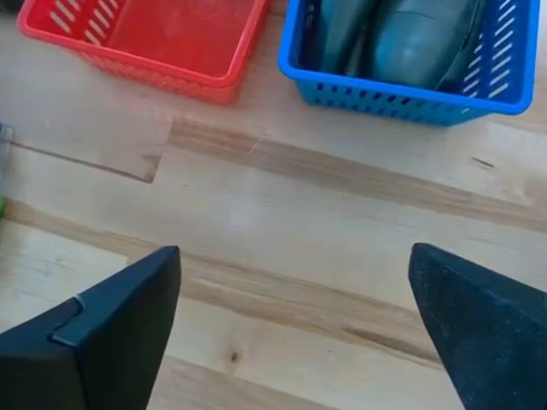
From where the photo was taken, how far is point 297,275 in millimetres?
221

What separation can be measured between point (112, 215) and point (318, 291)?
4.94 inches

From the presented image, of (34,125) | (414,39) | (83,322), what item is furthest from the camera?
(34,125)

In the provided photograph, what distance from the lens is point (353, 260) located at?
0.727 feet

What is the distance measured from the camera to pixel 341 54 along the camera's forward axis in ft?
0.627

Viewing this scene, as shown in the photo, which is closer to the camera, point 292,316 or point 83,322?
point 83,322

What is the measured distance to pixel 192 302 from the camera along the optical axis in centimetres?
22.1

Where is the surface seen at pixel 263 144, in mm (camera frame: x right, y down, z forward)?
(-6, -36, 234)

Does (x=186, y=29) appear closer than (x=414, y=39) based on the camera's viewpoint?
No

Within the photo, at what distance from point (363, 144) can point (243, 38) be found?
9.2cm

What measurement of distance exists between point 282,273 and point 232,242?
33 mm

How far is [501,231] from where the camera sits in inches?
8.74

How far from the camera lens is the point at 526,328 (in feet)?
0.221

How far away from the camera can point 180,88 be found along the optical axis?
224 millimetres

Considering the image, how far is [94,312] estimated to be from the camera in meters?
0.068

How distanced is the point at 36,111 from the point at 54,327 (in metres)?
0.227

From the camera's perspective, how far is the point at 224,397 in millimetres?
213

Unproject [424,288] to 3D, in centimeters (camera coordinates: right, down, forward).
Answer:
(3.8, 2.1, 10.0)

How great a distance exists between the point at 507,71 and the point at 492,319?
158 mm

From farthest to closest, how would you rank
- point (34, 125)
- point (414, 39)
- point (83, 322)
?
point (34, 125) → point (414, 39) → point (83, 322)

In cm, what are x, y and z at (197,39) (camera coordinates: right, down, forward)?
(-4.7, -10.3, 24.6)

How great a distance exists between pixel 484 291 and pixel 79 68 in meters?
0.257
